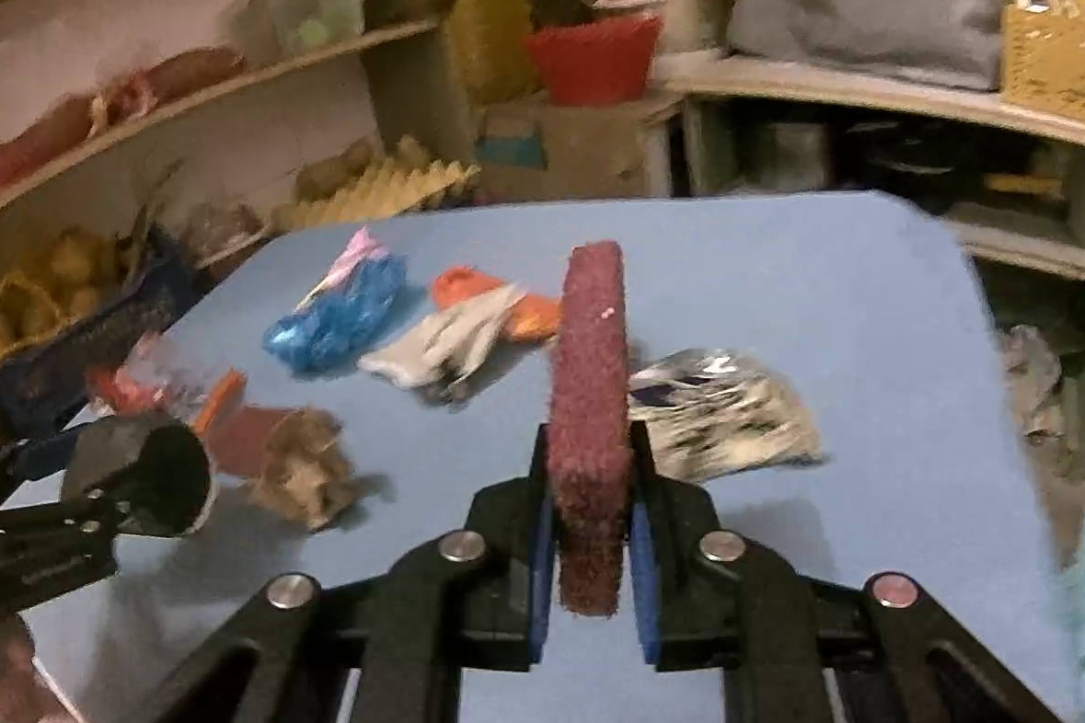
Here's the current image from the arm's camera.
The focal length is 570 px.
In this picture, how far from the camera is the red sponge at <588, 456>, in mm? Leave out the unit.
88
Can you estimate how wide the red sponge at <588, 456> actually is, in mm? Leave out the unit.
13
Distance from the red sponge at <588, 456> to the basket at <594, 62>, in mm? Leave out the unit.
809
